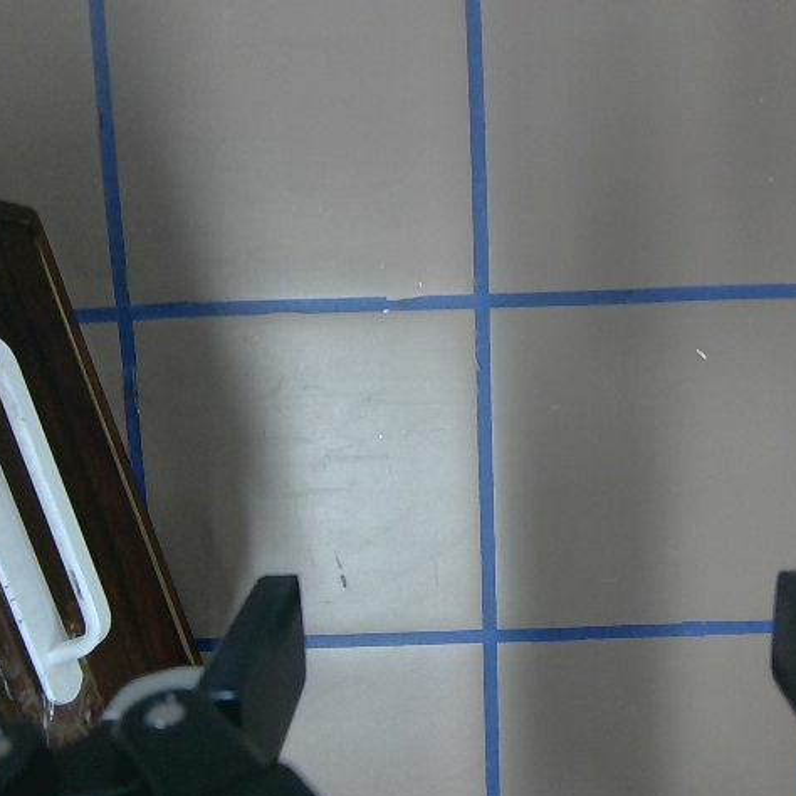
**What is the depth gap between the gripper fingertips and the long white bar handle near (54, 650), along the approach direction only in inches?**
7.5

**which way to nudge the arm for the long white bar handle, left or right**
left

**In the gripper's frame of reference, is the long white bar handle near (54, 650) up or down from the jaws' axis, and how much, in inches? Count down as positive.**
4.9

